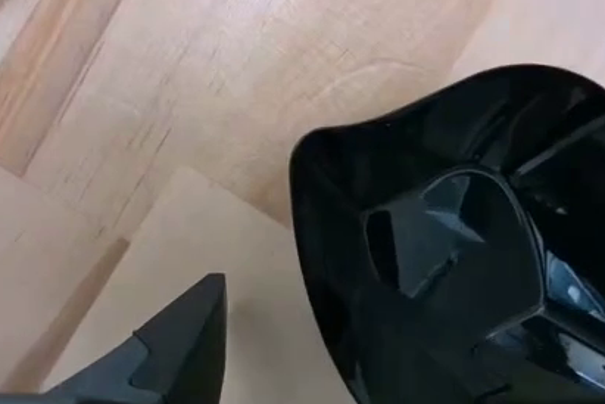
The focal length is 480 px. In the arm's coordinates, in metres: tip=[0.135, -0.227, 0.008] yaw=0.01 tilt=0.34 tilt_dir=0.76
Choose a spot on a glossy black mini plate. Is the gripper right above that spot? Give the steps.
Glossy black mini plate: pixel (515, 199)
Going straight down, the gripper lands at: (282, 286)
Gap right in the picture ~ 0.049 m
Gap up in the picture ~ 0.023 m
Picture right, in the arm's axes = (cos(yaw), sin(yaw)) = (cos(0.01), sin(0.01)) = (1.000, 0.010)
Picture up, in the arm's axes = (-sin(yaw), cos(yaw)) = (-0.010, 1.000)
Move = gap right * picture right + gap up * picture up = 0.049 * (1.000, 0.010) + 0.023 * (-0.010, 1.000) = (0.049, 0.023) m
New position = tip + move = (0.135, -0.227) + (0.049, 0.023) = (0.184, -0.204) m
Distance to move = sqrt(0.049**2 + 0.023**2) = 0.054 m
Lined up (within 0.02 m)? 0.054 >= 0.02, so no
